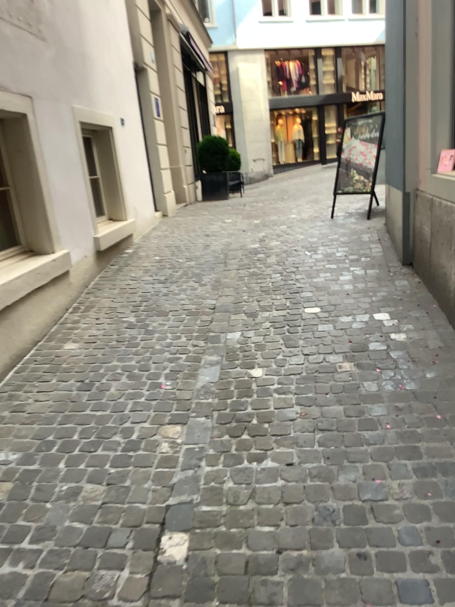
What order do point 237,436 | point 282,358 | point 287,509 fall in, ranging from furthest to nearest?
1. point 282,358
2. point 237,436
3. point 287,509

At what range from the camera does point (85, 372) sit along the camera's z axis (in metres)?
2.97

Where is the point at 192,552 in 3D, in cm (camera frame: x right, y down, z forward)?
(-12, 88, 172)

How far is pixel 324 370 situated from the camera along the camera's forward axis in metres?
2.74

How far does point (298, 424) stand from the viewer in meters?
2.32

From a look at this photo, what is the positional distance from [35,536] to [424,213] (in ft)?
10.3

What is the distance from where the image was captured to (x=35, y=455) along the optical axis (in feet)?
7.47

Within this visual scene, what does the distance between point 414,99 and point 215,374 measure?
8.06 feet

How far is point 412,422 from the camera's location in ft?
7.23

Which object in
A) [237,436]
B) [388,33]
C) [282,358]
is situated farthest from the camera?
[388,33]

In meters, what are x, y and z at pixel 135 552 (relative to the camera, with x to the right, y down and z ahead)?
(-0.32, 0.89, 1.75)

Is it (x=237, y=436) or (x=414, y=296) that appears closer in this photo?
(x=237, y=436)

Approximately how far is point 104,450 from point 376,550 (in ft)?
4.06

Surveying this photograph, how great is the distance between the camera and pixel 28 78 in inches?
146

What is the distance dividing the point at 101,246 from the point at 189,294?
134 centimetres

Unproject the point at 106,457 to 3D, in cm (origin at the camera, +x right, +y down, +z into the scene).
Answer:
(-53, 72, 223)

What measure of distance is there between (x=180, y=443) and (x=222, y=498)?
16.5 inches

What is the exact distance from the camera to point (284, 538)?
5.65 ft

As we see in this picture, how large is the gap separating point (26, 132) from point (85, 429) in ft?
8.00

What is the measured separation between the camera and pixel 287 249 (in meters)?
4.97

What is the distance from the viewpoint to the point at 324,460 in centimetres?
206

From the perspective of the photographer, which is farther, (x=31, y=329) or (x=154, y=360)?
(x=31, y=329)
